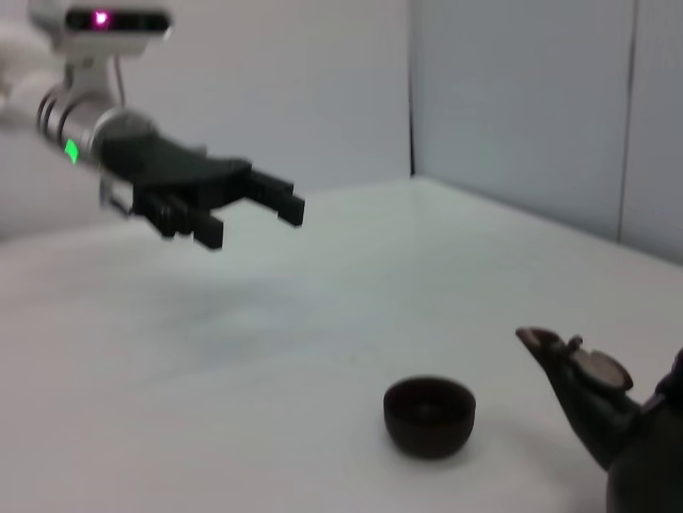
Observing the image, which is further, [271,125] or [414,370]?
[271,125]

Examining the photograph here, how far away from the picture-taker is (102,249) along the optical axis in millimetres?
722

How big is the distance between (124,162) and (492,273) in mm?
341

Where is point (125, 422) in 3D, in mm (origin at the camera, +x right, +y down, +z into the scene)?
(-137, 101, 399)

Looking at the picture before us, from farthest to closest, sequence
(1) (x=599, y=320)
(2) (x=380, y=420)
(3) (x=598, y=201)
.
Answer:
(3) (x=598, y=201), (1) (x=599, y=320), (2) (x=380, y=420)

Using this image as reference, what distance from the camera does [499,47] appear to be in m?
0.78

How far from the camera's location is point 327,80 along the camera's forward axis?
0.90m

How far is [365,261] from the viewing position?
2.143 feet

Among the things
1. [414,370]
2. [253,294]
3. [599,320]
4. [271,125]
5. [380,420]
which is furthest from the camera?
[271,125]

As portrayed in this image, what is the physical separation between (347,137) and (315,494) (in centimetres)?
67.1

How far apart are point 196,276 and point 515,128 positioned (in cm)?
41.7

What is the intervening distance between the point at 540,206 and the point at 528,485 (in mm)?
495

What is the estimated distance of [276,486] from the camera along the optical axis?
338 millimetres

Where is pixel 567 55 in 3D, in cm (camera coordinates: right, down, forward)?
(23.1, -21.4, 68.8)

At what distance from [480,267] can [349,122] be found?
1.271ft

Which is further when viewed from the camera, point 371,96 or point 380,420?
point 371,96

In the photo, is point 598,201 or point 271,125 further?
point 271,125

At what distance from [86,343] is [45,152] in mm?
362

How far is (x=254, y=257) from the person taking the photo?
67.8cm

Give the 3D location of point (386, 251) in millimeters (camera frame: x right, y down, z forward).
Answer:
(40, -7, 679)

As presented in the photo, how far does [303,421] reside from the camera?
0.39m

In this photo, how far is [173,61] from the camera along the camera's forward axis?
80.4cm

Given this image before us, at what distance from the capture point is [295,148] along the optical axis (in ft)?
2.97
